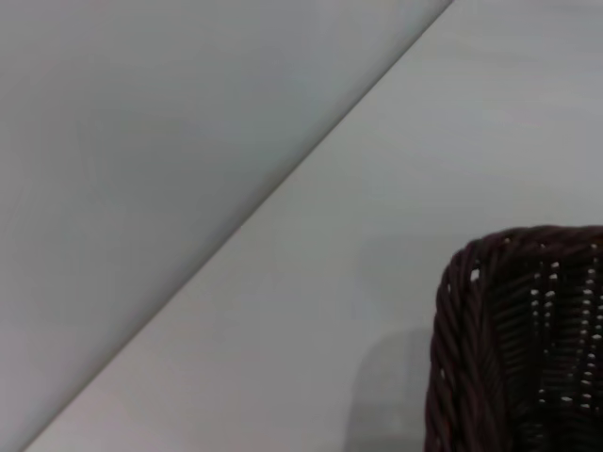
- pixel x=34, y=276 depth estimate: 285mm.
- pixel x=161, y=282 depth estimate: 362mm.
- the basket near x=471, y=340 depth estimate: 200mm.
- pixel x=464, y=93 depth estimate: 457mm.
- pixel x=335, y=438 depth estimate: 285mm.
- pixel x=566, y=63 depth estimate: 465mm.
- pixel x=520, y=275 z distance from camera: 227mm.
